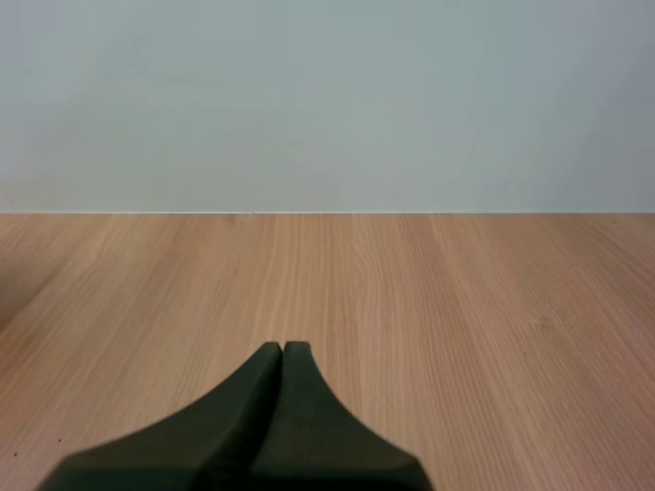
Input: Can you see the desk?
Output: yes
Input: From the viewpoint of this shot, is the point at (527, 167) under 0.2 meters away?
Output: no
